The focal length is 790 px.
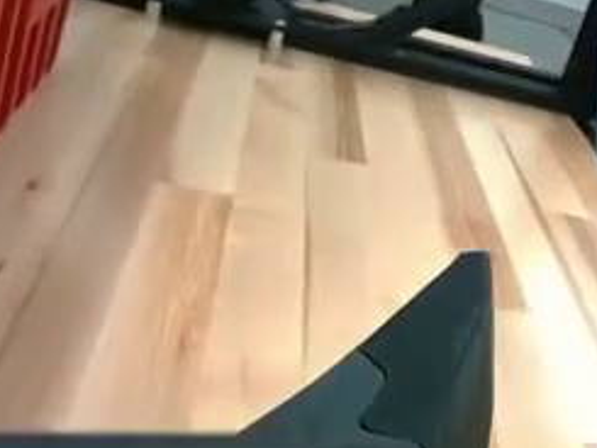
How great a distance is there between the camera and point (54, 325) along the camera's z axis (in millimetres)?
382

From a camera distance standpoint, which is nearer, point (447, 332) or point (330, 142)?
point (447, 332)

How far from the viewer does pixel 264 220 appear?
490 millimetres

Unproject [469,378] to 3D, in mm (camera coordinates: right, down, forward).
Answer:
(16, 15, 76)

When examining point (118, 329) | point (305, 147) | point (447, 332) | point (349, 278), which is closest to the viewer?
point (447, 332)

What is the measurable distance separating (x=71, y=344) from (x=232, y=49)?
411 mm

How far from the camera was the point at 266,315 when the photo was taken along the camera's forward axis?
1.364 ft

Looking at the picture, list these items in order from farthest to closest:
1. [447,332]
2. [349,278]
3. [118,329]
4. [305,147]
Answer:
1. [305,147]
2. [349,278]
3. [118,329]
4. [447,332]

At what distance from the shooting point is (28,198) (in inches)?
18.13

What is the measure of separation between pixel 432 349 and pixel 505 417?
333mm

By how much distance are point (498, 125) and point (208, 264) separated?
0.378 metres

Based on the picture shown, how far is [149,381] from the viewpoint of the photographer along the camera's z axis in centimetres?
36.3

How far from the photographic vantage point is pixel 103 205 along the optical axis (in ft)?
1.543

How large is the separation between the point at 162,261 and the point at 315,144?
194 mm

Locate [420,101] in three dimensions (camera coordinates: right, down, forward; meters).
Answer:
(0.114, -0.115, 0.732)

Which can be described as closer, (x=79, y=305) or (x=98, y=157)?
(x=79, y=305)

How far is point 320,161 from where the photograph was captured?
0.572 metres

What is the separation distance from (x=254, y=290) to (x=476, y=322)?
1.154ft

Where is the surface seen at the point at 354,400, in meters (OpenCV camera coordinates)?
(0.005, 0.014, 0.067)

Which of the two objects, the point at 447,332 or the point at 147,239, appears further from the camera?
the point at 147,239

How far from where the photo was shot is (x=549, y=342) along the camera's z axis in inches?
17.44

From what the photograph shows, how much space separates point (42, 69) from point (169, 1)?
0.207m

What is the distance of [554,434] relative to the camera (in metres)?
0.380
